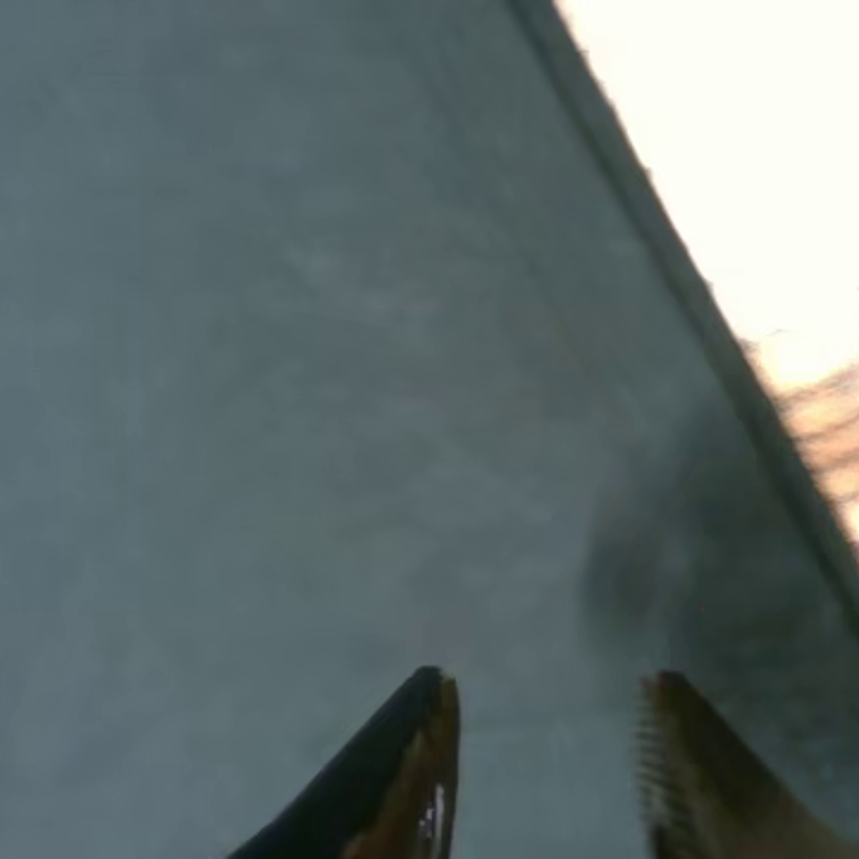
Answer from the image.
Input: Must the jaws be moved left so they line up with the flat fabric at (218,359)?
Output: yes
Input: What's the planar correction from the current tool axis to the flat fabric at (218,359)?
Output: left 63 millimeters and up 21 millimeters
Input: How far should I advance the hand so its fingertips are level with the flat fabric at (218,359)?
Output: 68 millimeters
